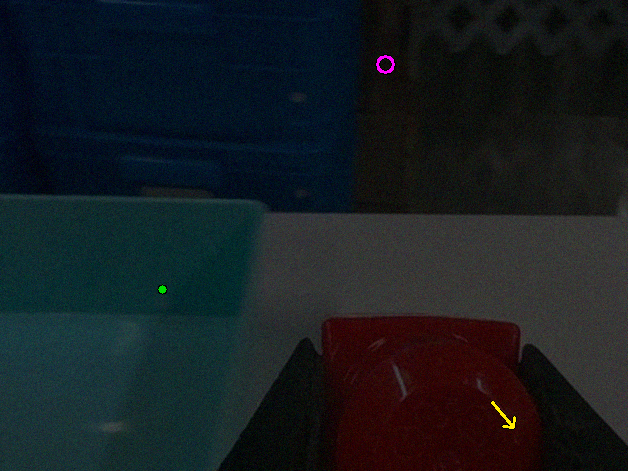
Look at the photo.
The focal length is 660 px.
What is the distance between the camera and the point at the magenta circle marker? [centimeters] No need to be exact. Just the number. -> 112
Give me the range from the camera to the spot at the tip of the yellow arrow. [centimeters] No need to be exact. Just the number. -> 8
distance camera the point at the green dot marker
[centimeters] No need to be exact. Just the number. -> 49
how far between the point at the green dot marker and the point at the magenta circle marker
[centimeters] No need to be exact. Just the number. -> 75
